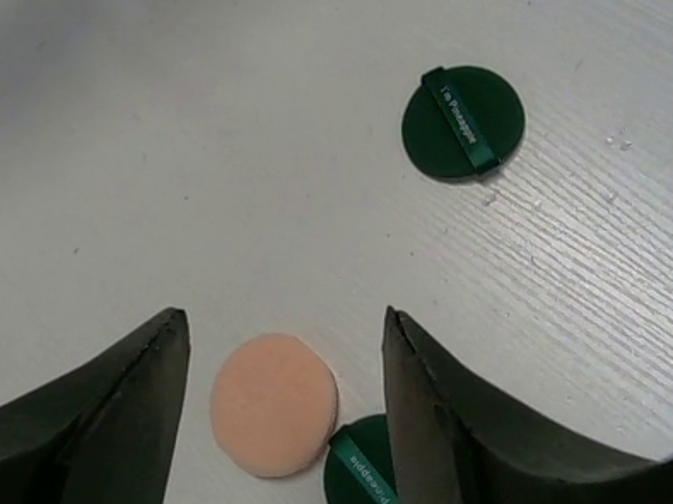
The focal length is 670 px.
Prompt: How far do I need to slide sideways to line up with the green disc at (467, 117), in centimetres?
Response: Right 7.0 cm.

Prompt: fingertips to the green disc at (467, 117), forward component along the gripper's pointing direction only, in centimetres?
Response: 14.1 cm.

